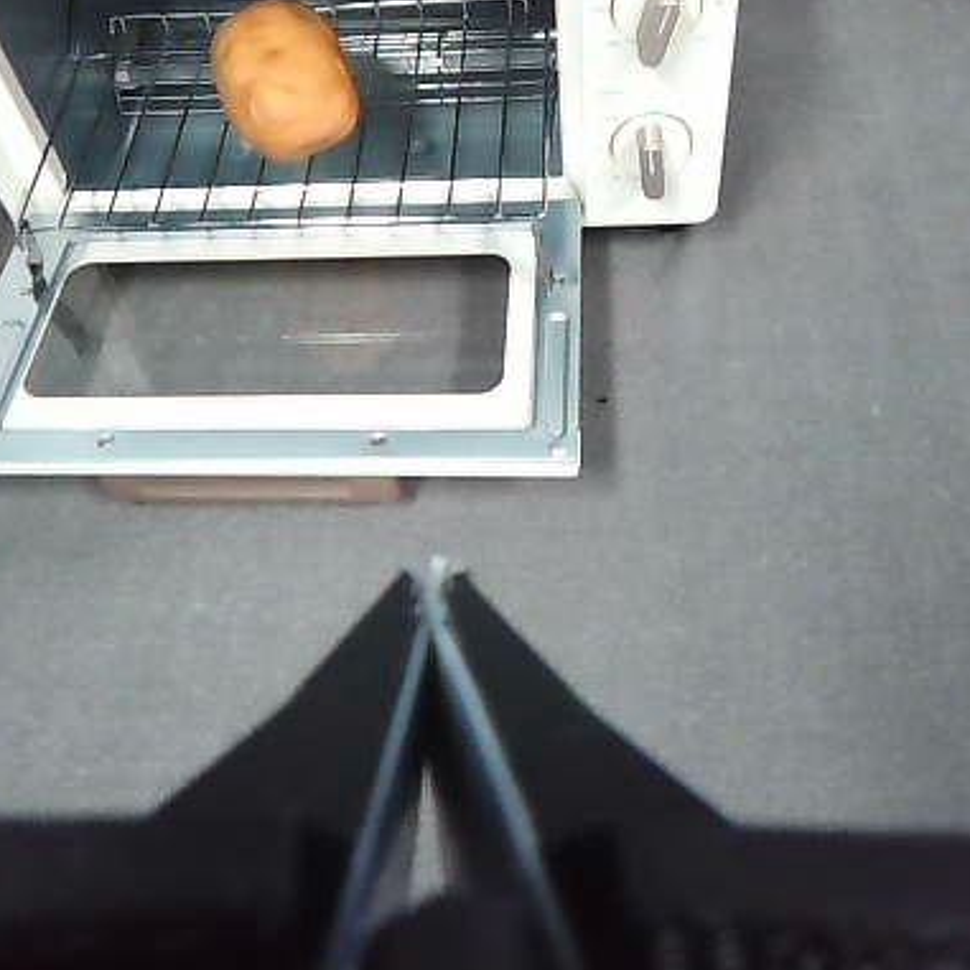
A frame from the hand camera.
What would you say the width of the potato is? Measure in centimetres.
5.8
The oven at (212, 309) is how far from the rack at (451, 143)? Measure in centimetres.
15.5
How far does the camera sit from the potato? Measure in centimetres.
51.7
